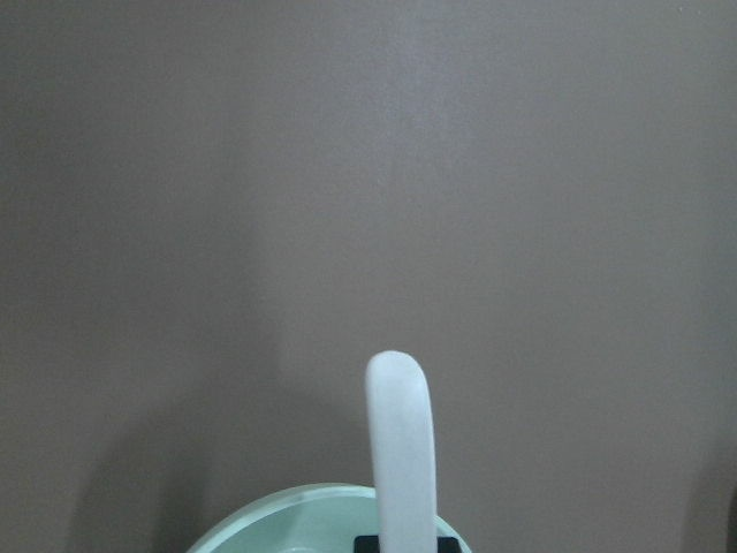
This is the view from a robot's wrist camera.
Distance to the spot at pixel [251, 78] exceeds distance to the spot at pixel [31, 243] by how much in cm? It's 3.5 cm farther away.
Order the spot at pixel [165, 134] and the spot at pixel [392, 444] by distance to the camera: which is closest? That's the spot at pixel [392, 444].
Does the gap between the lens and the spot at pixel [147, 230] exceed 10 cm? Yes.
For the log: distance between the spot at pixel [251, 78] and the spot at pixel [209, 188] in cm? 5.4 cm
